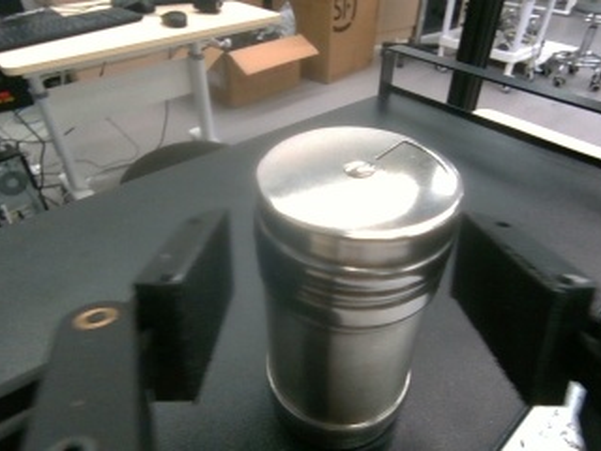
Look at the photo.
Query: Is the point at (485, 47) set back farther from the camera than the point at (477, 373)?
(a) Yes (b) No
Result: a
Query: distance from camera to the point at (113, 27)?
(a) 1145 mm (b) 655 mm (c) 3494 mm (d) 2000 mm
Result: a
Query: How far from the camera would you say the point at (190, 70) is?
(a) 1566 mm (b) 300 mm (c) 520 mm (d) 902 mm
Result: a
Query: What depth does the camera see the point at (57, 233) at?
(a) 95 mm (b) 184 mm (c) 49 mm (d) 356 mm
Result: b
